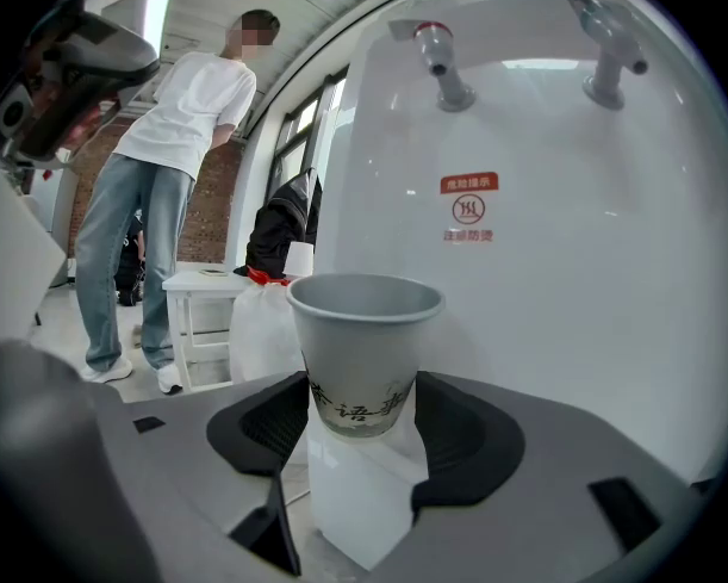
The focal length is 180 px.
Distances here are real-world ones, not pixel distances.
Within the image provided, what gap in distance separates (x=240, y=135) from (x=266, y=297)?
3647 mm

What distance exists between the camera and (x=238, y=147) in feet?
7.484

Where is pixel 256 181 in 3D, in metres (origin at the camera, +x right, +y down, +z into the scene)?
(-1.370, -1.386, 1.864)

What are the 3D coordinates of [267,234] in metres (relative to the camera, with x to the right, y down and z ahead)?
(-0.307, -0.180, 0.516)

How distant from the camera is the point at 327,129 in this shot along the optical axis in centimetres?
129.3

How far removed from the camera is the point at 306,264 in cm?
38.7

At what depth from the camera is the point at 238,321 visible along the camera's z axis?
0.339 metres

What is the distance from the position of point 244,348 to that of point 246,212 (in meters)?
2.258

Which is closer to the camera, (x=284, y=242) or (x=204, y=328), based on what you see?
(x=284, y=242)

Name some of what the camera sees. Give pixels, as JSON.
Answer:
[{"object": "white water dispenser", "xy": [555, 279]}, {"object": "grey paper cup", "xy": [365, 340]}]

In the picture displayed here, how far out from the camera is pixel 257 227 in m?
0.548

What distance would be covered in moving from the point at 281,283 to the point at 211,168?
3.547 m

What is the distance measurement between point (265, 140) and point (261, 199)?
2.738ft

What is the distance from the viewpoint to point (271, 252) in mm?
507

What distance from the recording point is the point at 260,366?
31.3cm

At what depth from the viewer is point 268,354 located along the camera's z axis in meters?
0.305

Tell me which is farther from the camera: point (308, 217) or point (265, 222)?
point (308, 217)
